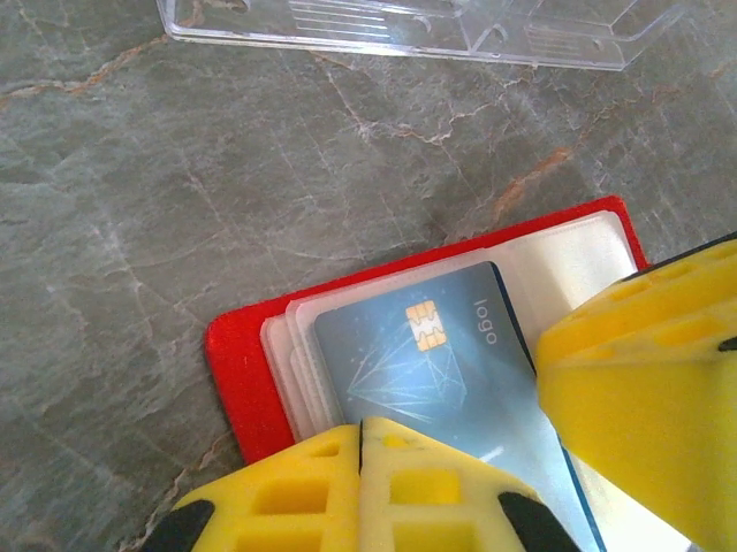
Say the depth of pixel (332, 250). Answer in cm.
11.6 centimeters
Estimate how far from the lens the open red card holder near (241, 367) is. Answer in cm.
9.4 centimeters
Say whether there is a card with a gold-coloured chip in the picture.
Yes, there is.
what depth is the worktop near (173, 173) at
Answer in cm.
10.1 centimeters
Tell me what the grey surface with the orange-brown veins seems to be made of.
Stone, or a stone-look material
Is pixel (717, 337) nearer the camera than pixel (555, 278), or is it the reverse?
pixel (717, 337)
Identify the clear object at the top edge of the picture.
It is a transparent plastic tray or container, only partly in view.
